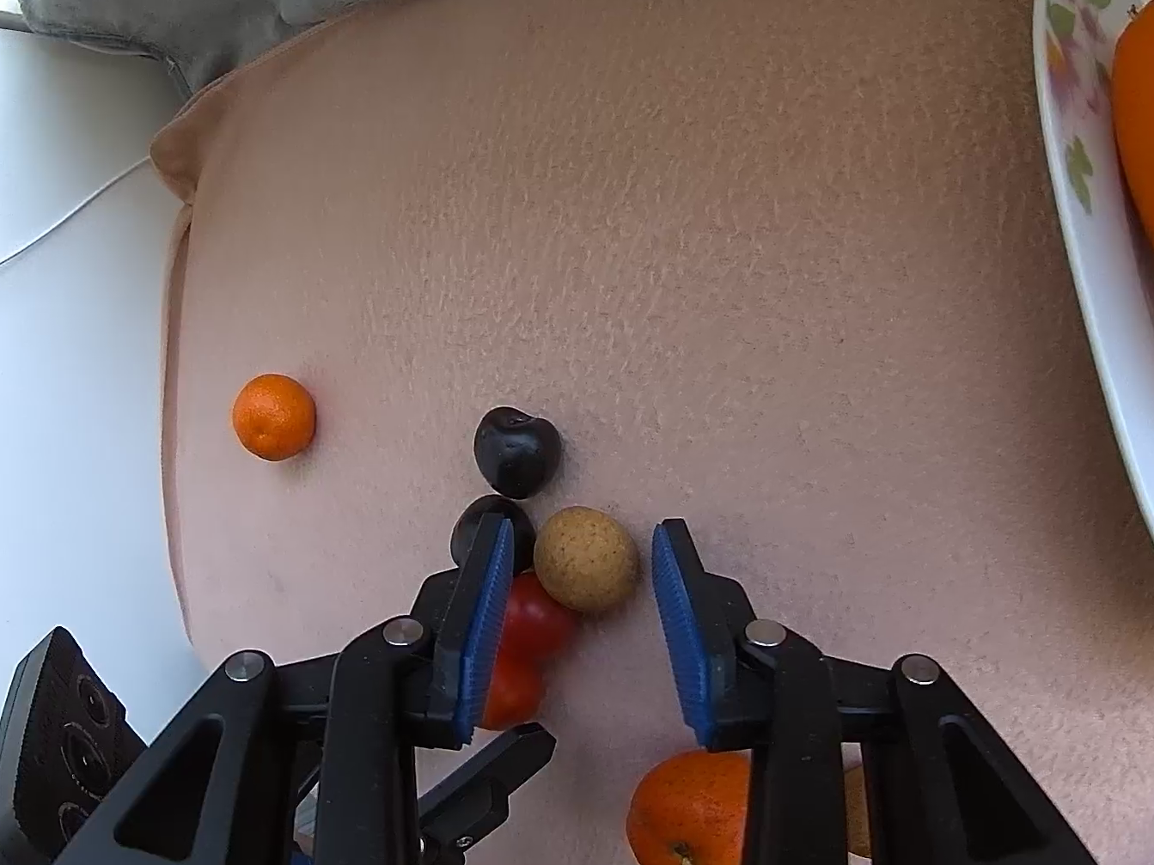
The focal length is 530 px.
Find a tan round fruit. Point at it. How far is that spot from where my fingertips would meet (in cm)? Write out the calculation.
Where the fingertips would meet: pixel (580, 543), depth ≈ 12.9 cm
Tan round fruit: pixel (587, 558), depth ≈ 11.8 cm
Forward = object depth − fingertip depth = 11.8 − 12.9 = -1.1 cm
Right of the fingertips ≈ 0.1 cm
Down from the fingertips ≈ 0.1 cm
Distance = √(forward² + right² + down²) = √((-1.1)² + 0.1² + 0.1²) = 1.1 cm
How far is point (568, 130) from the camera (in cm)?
13.8
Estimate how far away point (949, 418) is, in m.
0.093
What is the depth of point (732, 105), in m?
0.114
